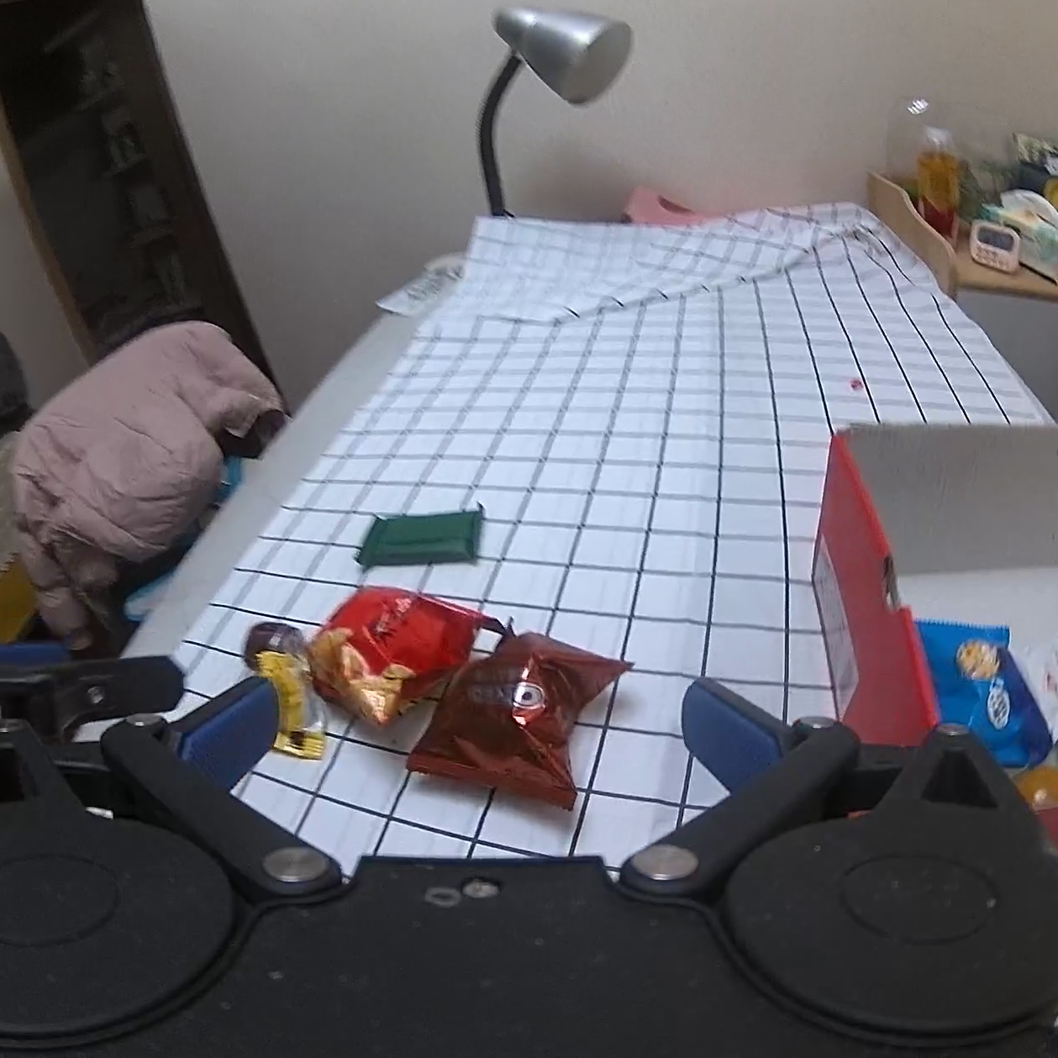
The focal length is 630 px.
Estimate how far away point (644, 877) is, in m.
0.054
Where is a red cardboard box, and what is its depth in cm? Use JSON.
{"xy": [1007, 517], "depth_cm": 28.7}
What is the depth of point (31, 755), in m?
0.066
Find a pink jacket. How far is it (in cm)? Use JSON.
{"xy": [119, 460], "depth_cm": 91.1}
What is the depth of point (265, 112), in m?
0.941
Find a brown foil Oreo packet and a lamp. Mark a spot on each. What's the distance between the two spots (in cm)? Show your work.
Brown foil Oreo packet: pixel (502, 722), depth: about 27.8 cm
Lamp: pixel (577, 55), depth: about 57.6 cm
Difference in the image plane: about 66.6 cm
Depth difference = 57.6 - 27.8 = 29.8 cm
Straight-line distance = sqrt(difference in the image plane^2 + depth difference^2) = sqrt(66.6^2 + 29.8^2) = 73.0 cm
